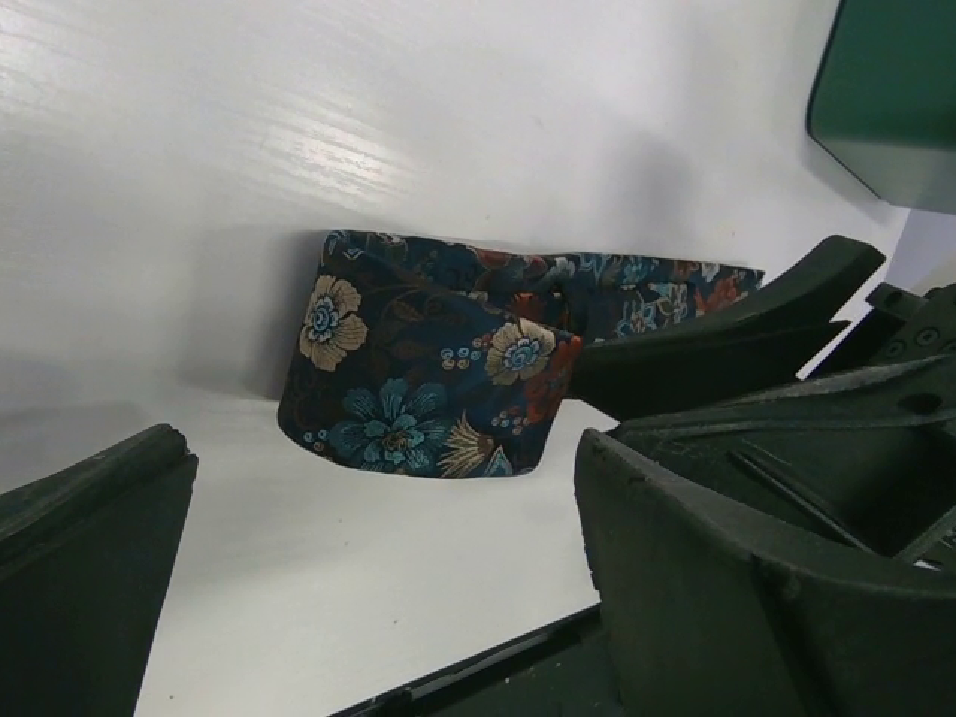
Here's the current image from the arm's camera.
the green divided tray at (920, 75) lateral position vs fingertips:
11.6 inches right
the green divided tray offset from the gripper tips along pointing direction:
10.9 inches
